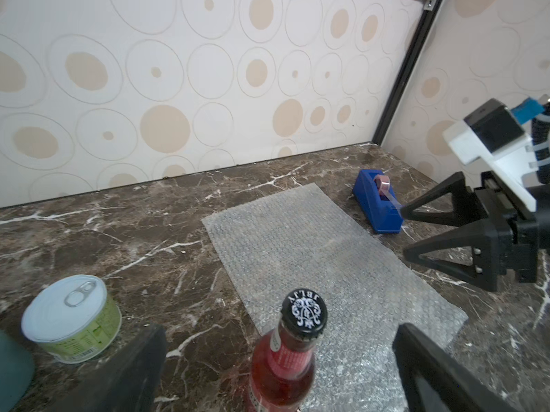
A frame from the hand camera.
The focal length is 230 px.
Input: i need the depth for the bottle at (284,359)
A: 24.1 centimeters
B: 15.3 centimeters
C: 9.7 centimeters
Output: B
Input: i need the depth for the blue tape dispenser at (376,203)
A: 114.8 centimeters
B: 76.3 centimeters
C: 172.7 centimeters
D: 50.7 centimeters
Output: D
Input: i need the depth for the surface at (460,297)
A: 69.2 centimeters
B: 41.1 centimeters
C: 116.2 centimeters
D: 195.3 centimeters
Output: B
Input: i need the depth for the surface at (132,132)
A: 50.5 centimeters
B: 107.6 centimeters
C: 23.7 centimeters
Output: A
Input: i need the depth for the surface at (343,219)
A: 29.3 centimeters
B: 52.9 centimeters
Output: B
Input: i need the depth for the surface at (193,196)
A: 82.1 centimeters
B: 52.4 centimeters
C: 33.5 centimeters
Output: B
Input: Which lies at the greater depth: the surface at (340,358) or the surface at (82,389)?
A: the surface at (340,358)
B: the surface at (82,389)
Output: A
